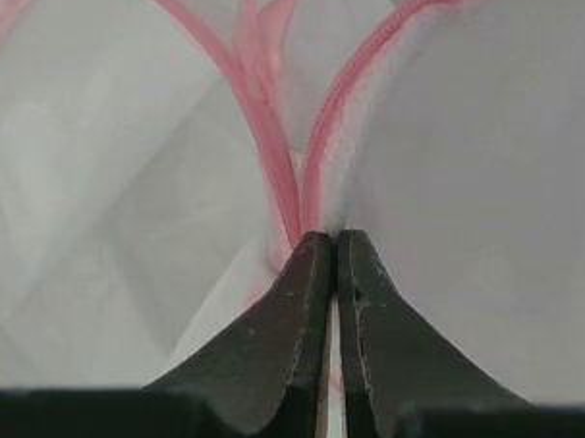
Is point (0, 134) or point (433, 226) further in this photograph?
point (0, 134)

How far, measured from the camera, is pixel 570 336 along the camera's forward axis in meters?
0.257

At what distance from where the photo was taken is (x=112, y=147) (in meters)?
0.334

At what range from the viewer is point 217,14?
30.9 cm

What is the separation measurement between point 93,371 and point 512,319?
0.188 meters

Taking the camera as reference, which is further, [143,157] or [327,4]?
[143,157]

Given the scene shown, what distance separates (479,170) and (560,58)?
4.7 cm

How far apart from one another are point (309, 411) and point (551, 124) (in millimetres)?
207

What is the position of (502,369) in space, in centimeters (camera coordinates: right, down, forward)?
(7.3, 5.2, 26.3)

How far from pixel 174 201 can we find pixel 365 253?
0.208 m

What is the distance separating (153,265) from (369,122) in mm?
198

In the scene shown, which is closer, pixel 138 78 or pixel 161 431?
pixel 161 431

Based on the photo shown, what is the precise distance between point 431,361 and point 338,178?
7.0cm

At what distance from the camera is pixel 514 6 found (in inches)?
9.88

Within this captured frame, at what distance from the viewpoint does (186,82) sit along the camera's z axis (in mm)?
317

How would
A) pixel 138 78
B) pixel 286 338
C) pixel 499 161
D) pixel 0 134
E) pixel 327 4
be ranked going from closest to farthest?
1. pixel 286 338
2. pixel 499 161
3. pixel 327 4
4. pixel 138 78
5. pixel 0 134

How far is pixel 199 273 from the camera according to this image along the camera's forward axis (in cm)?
32.5

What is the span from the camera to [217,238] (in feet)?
1.050

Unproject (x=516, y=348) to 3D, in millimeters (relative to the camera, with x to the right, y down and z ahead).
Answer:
(78, 45, 262)

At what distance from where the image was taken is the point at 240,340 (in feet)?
0.306

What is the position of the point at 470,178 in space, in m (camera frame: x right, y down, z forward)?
(0.062, -0.014, 0.258)

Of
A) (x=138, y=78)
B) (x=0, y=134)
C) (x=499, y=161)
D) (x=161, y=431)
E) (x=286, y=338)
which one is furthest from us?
(x=0, y=134)

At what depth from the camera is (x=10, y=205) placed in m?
0.362
